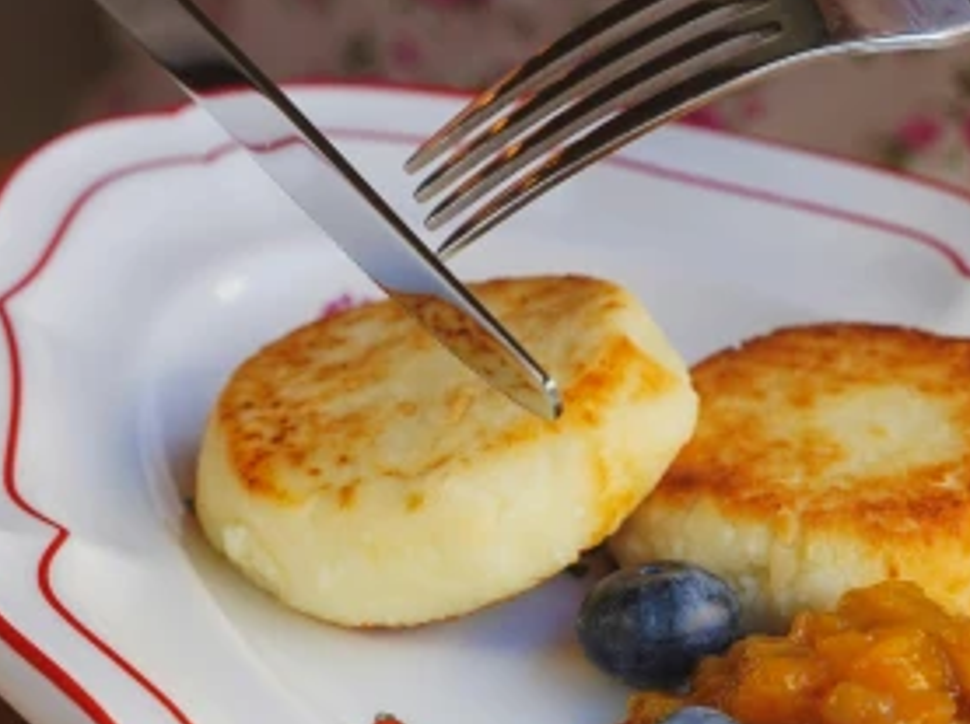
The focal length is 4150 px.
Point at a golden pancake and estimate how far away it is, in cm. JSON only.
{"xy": [435, 456], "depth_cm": 51.6}
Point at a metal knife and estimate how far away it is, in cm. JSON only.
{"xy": [243, 110], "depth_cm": 51.1}
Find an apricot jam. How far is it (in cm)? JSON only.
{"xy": [926, 718], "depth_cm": 48.1}
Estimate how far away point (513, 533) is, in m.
0.509
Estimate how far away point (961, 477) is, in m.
0.528
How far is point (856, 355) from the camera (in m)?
0.561
